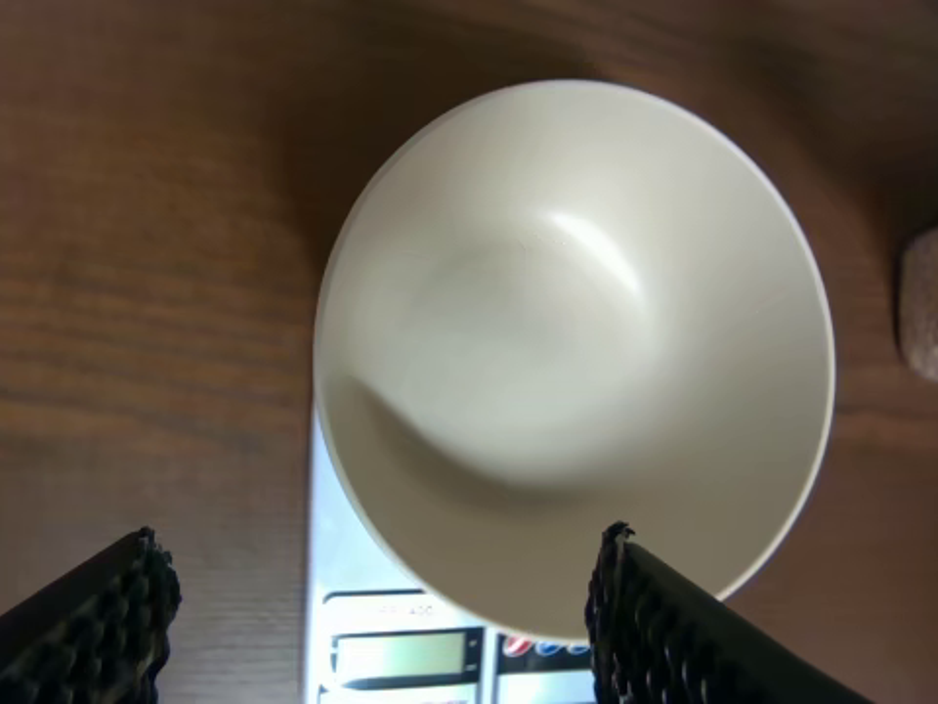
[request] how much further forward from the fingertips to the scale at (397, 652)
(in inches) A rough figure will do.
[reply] 4
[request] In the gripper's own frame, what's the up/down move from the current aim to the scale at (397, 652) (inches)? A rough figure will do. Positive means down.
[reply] +6
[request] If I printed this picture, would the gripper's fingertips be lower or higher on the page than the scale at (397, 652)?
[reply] higher
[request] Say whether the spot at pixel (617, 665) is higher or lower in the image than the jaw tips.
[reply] lower
